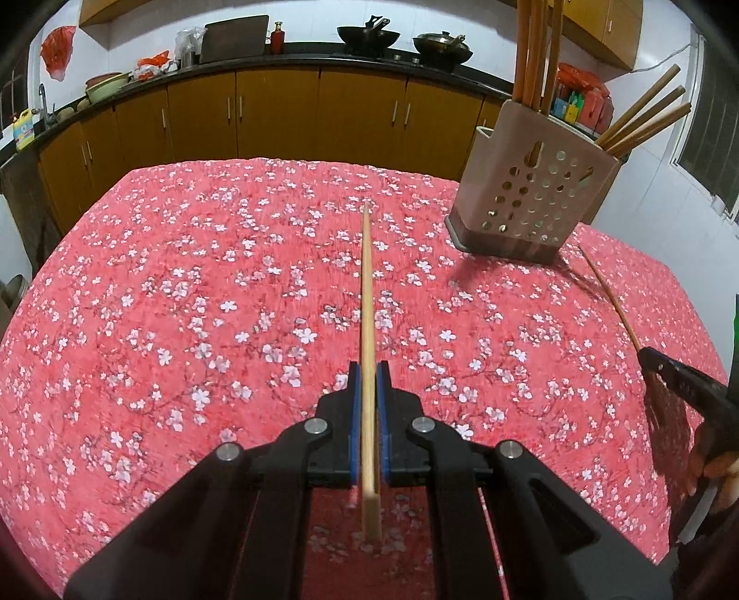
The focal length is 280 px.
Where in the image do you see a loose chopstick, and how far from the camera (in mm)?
[610, 296], 253 mm

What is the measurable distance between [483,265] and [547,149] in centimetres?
11.8

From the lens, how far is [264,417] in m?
0.128

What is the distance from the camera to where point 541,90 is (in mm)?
125

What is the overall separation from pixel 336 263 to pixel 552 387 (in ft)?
0.602

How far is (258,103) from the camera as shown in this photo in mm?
958

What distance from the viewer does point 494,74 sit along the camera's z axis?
49.18 inches

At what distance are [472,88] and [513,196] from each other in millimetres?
1207

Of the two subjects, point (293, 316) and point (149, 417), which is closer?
point (149, 417)

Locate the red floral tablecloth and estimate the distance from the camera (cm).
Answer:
(208, 286), 17.6 cm

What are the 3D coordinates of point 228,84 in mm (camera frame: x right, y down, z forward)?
(-611, -947, 852)

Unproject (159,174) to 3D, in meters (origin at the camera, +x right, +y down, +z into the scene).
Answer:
(-0.283, -0.172, 0.279)

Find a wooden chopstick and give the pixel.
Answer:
[366, 286]

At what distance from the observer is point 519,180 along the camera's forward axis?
0.620 ft

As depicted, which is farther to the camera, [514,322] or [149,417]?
[514,322]

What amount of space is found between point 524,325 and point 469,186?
0.415 feet

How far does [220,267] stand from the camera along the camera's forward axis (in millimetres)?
191

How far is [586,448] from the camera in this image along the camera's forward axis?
0.132 metres

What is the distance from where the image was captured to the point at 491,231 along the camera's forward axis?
0.763 feet

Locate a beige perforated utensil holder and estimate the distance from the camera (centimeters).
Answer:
(531, 185), 19.1 centimeters
